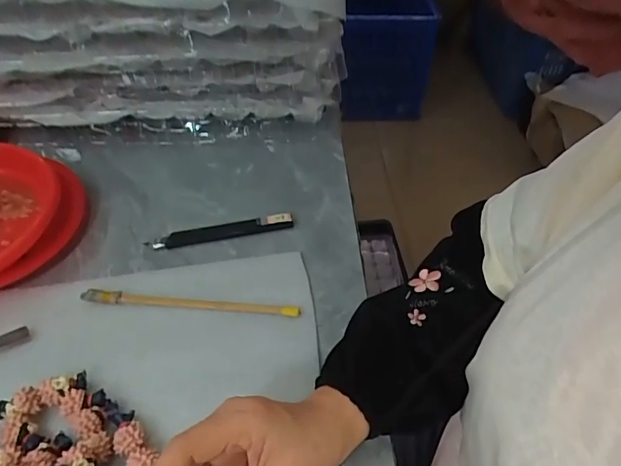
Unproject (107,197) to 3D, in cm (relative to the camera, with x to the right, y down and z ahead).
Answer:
(-21.3, -3.7, 51.4)

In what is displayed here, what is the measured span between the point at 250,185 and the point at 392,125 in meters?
1.722

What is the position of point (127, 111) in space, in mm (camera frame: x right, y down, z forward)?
(-209, -138, 556)

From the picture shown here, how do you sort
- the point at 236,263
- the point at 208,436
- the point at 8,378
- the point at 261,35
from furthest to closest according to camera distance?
the point at 261,35
the point at 236,263
the point at 8,378
the point at 208,436

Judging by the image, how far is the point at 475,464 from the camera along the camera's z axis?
0.303 metres

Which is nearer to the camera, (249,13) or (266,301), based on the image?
(266,301)

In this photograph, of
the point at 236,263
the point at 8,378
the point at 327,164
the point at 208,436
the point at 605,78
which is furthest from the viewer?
the point at 605,78

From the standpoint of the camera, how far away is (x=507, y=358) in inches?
10.42

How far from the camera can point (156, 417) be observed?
14.00 inches

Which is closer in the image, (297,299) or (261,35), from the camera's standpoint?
(297,299)

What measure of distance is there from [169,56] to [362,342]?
0.363m

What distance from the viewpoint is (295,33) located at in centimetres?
49.0

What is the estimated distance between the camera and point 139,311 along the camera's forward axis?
40.8cm

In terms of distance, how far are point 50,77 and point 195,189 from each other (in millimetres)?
191

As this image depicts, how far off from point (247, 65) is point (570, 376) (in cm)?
44.3

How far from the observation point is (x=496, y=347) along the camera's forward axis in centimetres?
28.1

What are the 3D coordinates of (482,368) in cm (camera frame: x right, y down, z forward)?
(10.8, 8.5, 28.8)

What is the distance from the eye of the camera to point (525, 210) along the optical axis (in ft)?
1.043

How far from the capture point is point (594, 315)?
219mm

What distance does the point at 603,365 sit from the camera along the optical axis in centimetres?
20.8

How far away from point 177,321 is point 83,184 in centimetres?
20.8

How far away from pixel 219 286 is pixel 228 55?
0.834 feet

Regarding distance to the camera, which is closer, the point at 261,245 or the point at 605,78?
the point at 261,245
